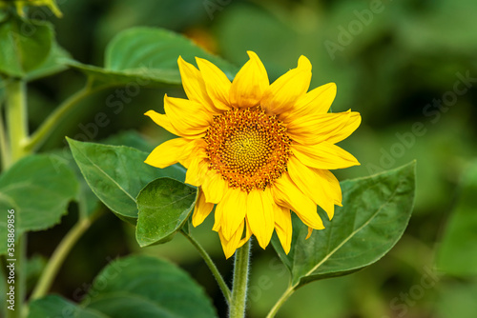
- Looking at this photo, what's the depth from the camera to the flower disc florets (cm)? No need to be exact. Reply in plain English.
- About 63 cm from the camera.
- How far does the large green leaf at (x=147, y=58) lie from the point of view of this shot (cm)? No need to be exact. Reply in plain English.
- Somewhere near 81 cm.
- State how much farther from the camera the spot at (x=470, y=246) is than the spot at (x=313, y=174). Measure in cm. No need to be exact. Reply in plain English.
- Depth difference is 35 cm.
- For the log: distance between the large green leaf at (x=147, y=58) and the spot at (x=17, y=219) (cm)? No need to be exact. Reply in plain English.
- Estimated: 18 cm.
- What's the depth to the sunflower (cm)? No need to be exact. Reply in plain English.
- 63 cm, roughly.
